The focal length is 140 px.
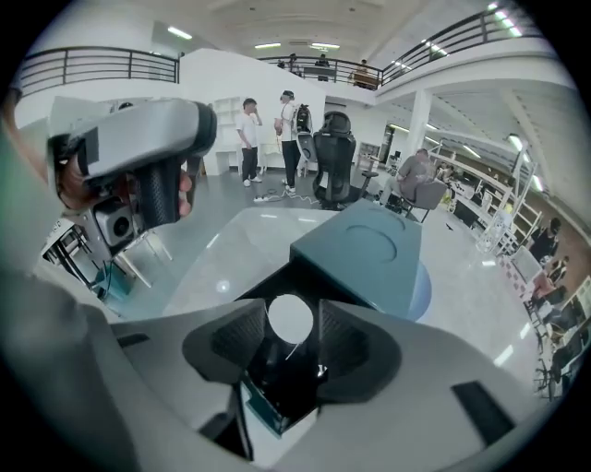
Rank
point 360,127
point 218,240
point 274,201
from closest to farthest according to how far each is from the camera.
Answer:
point 218,240 → point 274,201 → point 360,127

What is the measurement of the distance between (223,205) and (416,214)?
3546 mm

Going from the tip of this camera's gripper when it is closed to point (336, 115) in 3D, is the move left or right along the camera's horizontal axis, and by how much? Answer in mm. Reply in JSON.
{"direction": "right", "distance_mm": 362}

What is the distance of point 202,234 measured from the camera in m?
1.608

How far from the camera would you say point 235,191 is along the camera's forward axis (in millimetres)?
2556

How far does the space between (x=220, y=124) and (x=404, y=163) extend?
4.039 metres

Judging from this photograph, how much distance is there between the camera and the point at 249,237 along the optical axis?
0.330 metres

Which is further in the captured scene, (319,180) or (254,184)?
(254,184)

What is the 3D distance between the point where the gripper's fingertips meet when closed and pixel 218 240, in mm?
277

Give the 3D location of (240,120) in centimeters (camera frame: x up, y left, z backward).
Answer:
(199.3, 95.5, -195.8)

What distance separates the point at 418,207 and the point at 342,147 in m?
1.322

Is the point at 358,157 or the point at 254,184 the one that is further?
the point at 358,157

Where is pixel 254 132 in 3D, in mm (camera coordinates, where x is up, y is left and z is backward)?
(1874, 749, -2193)

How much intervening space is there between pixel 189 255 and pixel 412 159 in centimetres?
292.5

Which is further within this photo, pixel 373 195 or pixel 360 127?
pixel 360 127

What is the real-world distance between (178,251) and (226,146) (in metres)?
2.824

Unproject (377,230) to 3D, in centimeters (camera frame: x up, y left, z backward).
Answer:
(0.5, -13.6, -21.0)

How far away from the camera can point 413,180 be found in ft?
4.416

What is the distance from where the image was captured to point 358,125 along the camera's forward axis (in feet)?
13.987

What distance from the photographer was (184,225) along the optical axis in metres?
1.717

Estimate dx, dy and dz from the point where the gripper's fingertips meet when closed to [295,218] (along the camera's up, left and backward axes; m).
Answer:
(0.097, -0.008, -0.292)

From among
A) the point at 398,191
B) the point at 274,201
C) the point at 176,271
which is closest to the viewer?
the point at 176,271

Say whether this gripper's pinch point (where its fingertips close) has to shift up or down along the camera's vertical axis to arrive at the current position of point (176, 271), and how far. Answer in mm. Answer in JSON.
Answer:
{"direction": "down", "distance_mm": 349}

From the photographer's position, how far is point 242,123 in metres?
1.979

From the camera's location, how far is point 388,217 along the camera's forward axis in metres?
0.242

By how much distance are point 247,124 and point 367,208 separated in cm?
276.4

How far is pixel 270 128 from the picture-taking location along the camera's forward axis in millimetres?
2907
